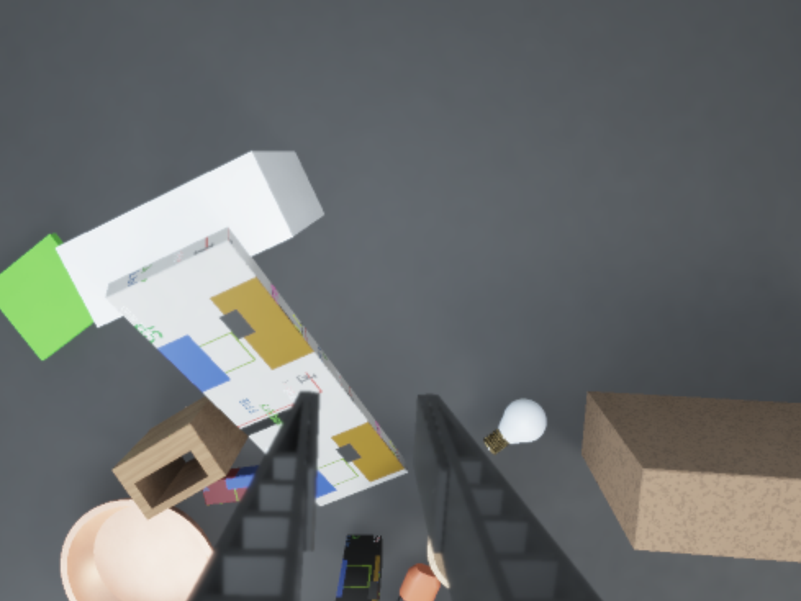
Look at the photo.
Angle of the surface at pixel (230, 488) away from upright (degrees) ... 90
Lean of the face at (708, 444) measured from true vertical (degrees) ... 0
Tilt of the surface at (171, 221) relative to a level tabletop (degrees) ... 0
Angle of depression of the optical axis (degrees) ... 77
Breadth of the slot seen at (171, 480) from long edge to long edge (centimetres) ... 2.1
